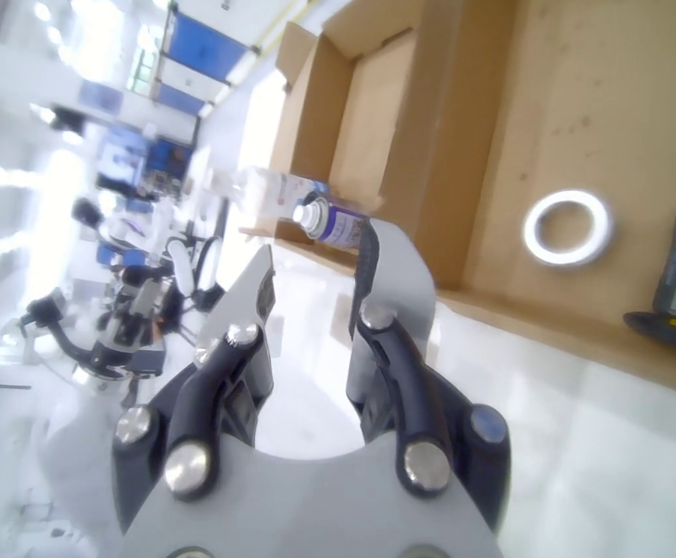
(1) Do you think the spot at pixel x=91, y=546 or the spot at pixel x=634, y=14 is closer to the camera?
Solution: The spot at pixel x=634, y=14
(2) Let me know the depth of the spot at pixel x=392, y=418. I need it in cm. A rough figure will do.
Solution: 7 cm
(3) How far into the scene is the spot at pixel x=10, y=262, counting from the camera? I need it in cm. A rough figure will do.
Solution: 410 cm
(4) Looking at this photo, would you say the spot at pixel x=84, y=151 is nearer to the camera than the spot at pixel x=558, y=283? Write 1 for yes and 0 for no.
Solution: 0
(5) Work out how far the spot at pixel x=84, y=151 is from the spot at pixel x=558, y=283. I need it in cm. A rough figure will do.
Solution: 610 cm
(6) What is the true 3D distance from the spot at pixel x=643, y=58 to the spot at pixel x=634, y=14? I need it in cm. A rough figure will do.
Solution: 4 cm
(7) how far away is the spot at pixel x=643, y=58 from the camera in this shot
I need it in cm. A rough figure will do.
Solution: 19 cm
